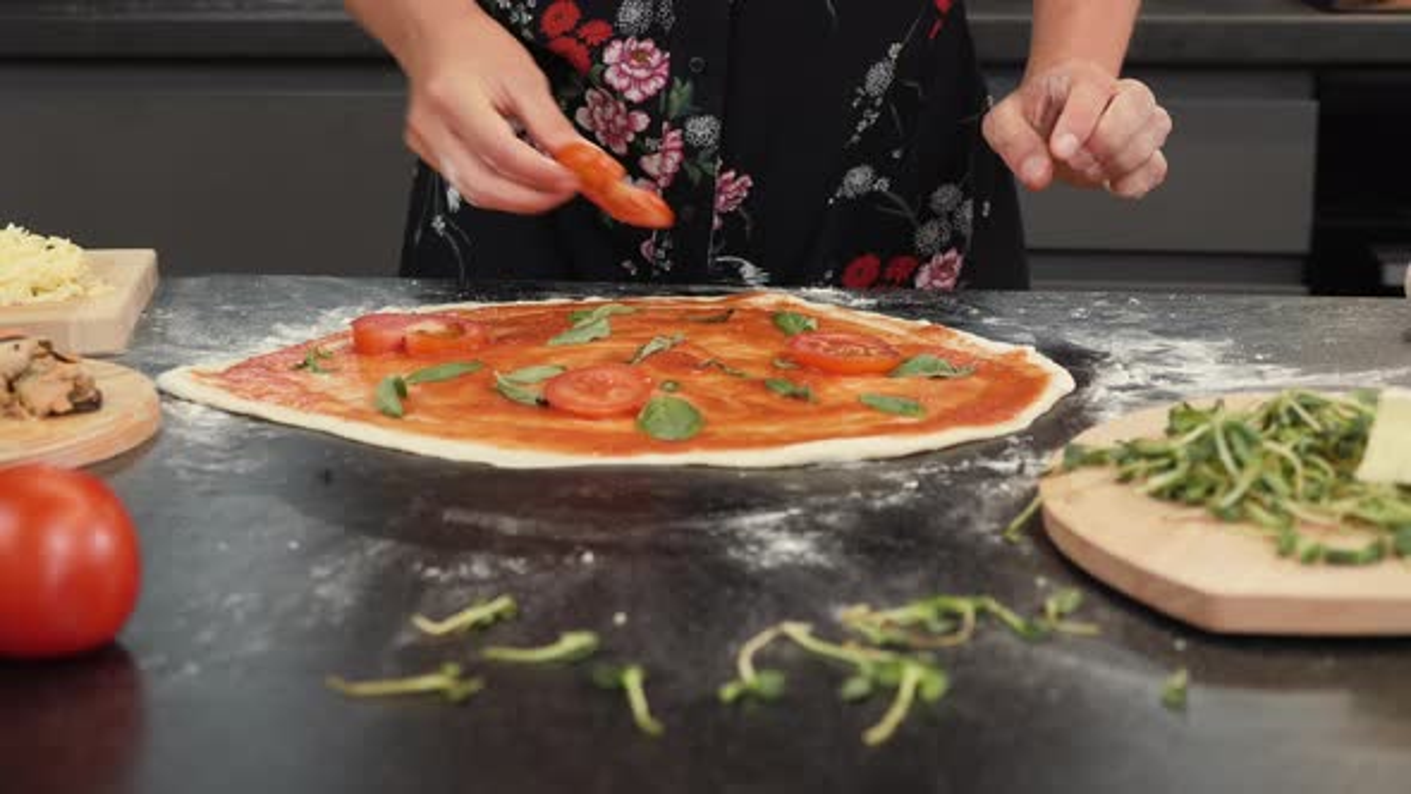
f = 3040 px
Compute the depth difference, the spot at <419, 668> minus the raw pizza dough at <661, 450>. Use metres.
-0.23
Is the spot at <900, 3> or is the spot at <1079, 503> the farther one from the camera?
spot at <900, 3>
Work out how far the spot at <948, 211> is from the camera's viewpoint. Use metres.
1.82
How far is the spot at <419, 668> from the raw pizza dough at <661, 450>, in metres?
0.26
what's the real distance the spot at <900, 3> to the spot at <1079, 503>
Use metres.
0.58
